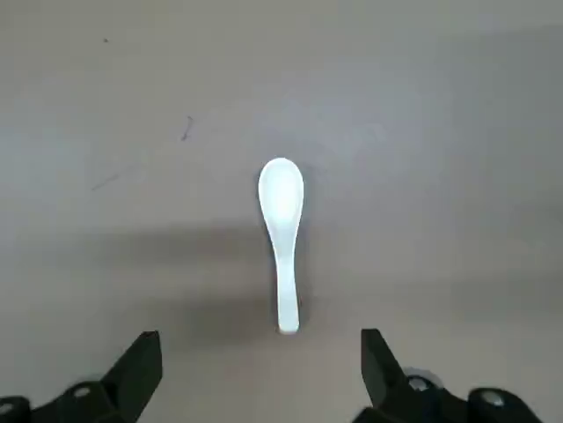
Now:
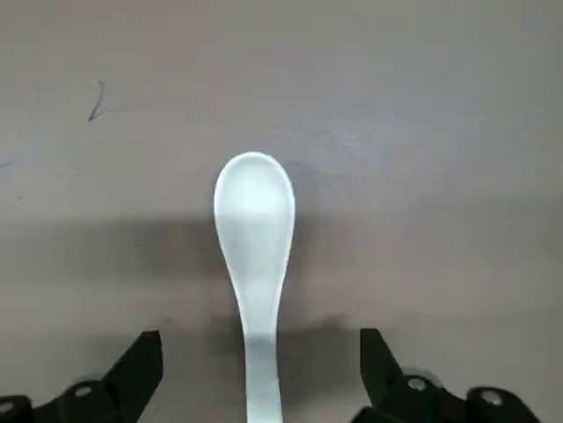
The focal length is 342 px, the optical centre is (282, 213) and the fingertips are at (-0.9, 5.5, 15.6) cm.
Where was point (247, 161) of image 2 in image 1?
[275, 165]
